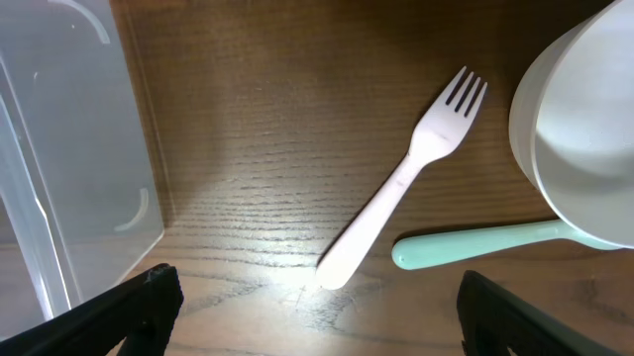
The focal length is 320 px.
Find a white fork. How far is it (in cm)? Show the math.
Pixel: (402, 183)
Opposite edges: (323, 286), (480, 77)
Apparent size = sqrt((480 - 323)^2 + (286 - 77)^2) = 261 px
Actual size ≈ 16.2 cm
Depth = focal length * actual size / apparent size = 320 * 16.2 / 261 = 19.9 cm
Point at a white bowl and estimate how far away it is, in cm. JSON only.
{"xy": [581, 129], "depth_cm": 18.1}
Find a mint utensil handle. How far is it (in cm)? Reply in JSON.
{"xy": [475, 245], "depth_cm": 20.1}
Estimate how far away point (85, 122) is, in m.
0.19
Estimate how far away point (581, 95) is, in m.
0.18
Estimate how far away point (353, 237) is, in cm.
20.7
